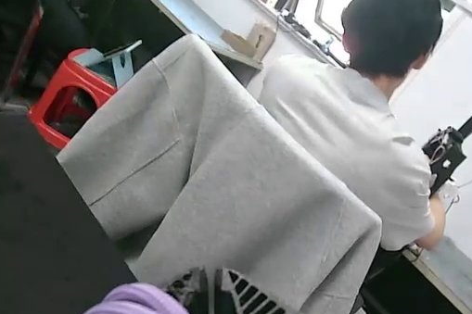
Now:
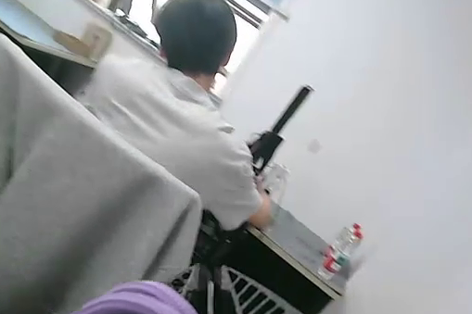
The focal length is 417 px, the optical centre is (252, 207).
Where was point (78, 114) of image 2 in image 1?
[260, 118]
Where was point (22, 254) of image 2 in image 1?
[191, 255]
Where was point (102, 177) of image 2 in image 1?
[278, 187]
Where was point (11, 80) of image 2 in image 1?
[201, 80]
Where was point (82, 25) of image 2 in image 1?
[248, 25]
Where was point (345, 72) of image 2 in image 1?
out of view
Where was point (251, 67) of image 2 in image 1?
[423, 70]
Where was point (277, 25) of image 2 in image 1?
[461, 24]
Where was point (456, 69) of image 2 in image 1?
out of view
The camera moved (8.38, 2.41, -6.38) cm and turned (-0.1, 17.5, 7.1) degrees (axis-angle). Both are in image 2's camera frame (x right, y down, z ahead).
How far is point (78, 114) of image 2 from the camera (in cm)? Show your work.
Match in image 1: (260, 118)
Lens distortion: small
Corrected for the turn = (260, 118) rotated by (0.1, -17.5, -7.1) degrees = (118, 121)
Disparity in x = 118 - 78 = 40 px
Pixels from centre = 118 - 252 = -134 px
Depth = (focal length · move right - pixels from centre · move ahead) / disparity = (417 · 8.38 - (-134) · (-6.38)) / 40 = (3494.46 - 854.92) / 40 = 2639.54 / 40 = 66.0 cm
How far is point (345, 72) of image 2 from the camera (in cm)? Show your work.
Match in image 1: out of view, so can't triangulate
Depth ≈ 185.7 cm
